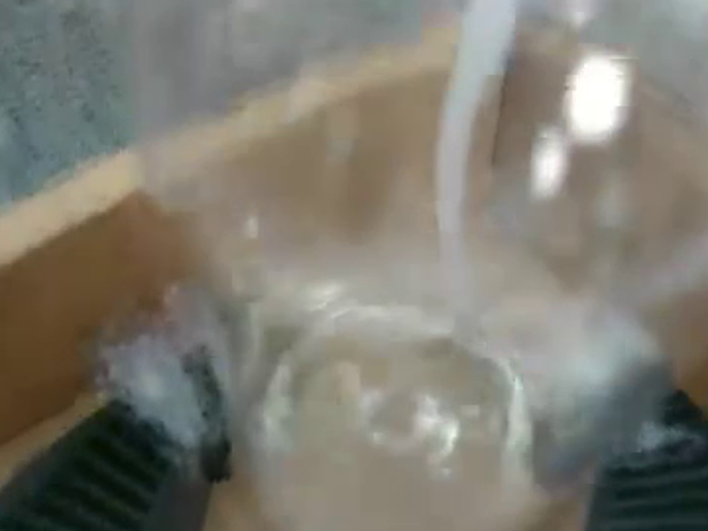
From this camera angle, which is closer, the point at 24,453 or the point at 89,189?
the point at 89,189

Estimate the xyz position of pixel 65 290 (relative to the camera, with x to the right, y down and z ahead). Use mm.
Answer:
(-35, 3, 107)

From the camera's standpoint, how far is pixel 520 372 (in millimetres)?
119

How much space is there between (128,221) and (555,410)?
58mm

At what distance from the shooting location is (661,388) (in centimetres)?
11.3

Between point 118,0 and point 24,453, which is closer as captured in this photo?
point 24,453

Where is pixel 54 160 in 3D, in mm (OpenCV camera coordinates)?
(-52, -18, 150)

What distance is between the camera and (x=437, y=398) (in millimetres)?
117

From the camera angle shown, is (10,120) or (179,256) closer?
(179,256)

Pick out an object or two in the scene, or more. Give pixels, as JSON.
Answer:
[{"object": "clear bottle", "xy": [486, 117]}]

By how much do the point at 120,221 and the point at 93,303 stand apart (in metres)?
0.01

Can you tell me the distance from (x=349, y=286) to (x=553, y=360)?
0.092ft

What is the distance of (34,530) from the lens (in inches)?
3.60

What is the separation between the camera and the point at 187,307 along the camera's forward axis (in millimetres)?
111

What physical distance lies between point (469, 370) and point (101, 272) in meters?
0.05

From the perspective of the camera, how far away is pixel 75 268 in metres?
0.10

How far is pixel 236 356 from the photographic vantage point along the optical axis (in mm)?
111

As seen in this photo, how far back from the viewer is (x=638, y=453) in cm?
10.3
